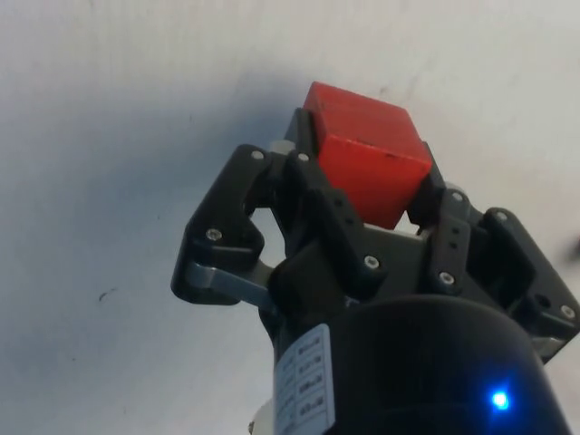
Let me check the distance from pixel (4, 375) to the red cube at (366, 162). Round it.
Roughly 34 cm.
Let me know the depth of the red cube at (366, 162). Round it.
Roughly 20 cm.
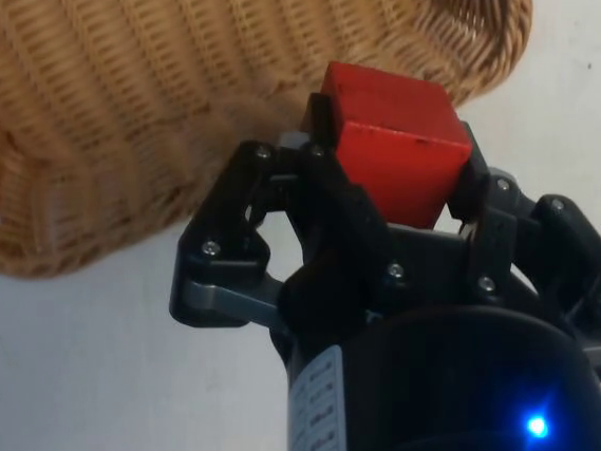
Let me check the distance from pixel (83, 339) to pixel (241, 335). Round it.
Roughly 10 cm.
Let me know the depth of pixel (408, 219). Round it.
Roughly 22 cm.
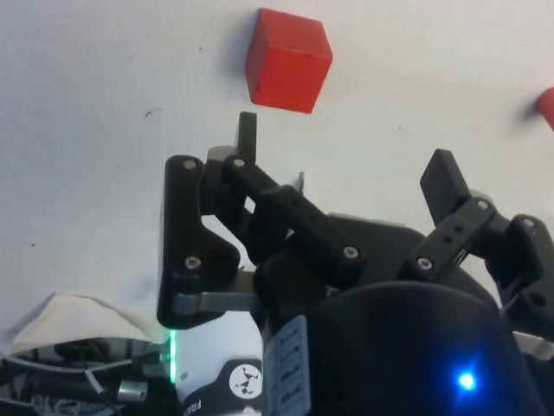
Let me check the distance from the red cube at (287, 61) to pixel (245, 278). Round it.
Roughly 25 cm.
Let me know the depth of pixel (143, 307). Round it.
Roughly 66 cm.
